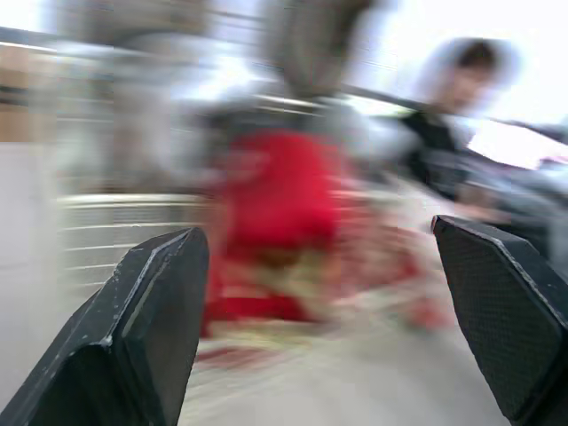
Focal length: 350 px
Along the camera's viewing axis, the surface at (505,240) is 7.3 cm out.
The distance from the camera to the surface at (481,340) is 7.7 cm.
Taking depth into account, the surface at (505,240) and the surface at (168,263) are 6.9 cm apart.
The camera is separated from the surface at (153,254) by 7.1 cm.
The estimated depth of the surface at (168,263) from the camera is 7.0 cm.
